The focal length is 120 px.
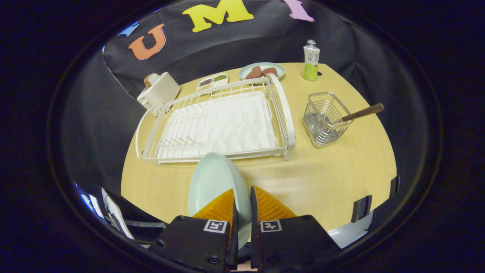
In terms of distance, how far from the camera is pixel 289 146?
189mm

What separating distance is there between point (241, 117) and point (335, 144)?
26.6cm

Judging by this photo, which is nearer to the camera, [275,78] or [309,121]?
[275,78]

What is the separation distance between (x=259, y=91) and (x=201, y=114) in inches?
8.26

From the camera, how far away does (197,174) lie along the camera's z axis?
0.742ft

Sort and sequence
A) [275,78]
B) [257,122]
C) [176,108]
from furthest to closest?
[176,108]
[257,122]
[275,78]

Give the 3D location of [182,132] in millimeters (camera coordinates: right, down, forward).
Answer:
(-210, -26, 365)

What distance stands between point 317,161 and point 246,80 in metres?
0.310

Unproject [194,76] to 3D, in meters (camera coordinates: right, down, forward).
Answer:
(-0.349, -0.480, 0.658)

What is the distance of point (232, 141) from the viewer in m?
0.302

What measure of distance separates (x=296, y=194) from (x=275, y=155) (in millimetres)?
112

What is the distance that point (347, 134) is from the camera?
0.244 metres

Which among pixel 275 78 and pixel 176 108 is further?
pixel 176 108

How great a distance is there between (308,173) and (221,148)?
216mm

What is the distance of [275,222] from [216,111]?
36.8 centimetres

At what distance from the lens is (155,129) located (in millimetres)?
316

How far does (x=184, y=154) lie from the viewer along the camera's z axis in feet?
1.049

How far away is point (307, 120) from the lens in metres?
0.262

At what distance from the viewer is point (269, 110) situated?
0.335 meters

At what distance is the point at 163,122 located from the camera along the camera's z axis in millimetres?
439

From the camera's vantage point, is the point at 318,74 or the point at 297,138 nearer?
the point at 297,138

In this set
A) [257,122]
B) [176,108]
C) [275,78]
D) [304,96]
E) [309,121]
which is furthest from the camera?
[176,108]

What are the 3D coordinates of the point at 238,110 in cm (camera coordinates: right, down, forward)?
(-2.1, -9.8, 35.2)
